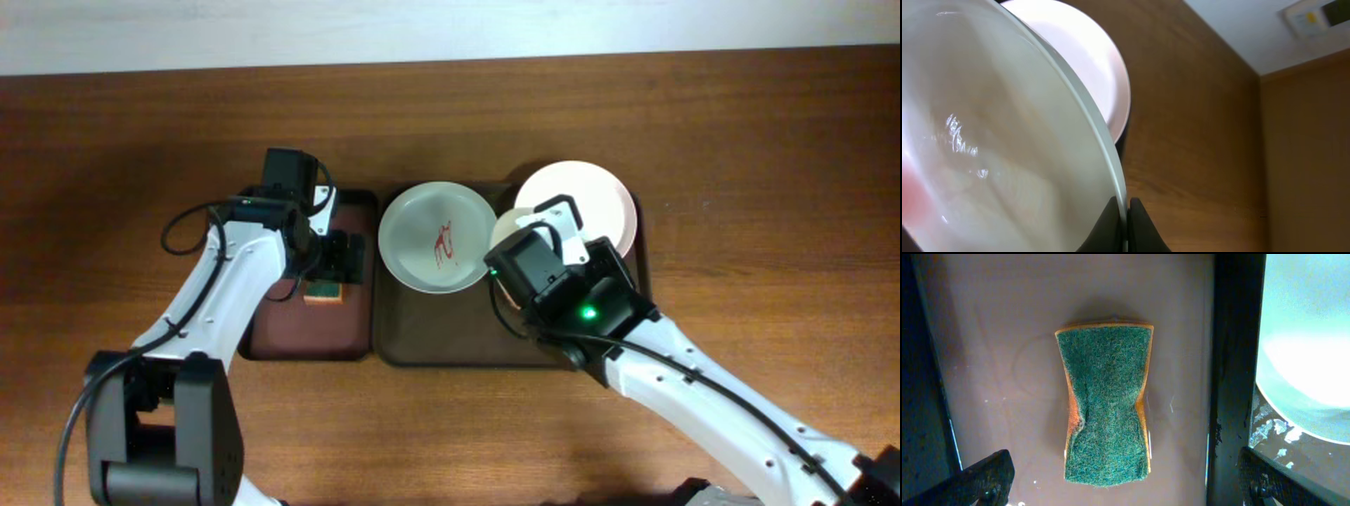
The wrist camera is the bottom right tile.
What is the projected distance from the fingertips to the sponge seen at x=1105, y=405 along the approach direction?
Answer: 3.7 cm forward.
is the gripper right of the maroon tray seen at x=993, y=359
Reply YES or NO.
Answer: YES.
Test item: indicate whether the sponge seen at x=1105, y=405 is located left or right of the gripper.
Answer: I'd say left.
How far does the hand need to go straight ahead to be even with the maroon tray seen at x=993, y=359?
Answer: Around 6.3 cm to go.
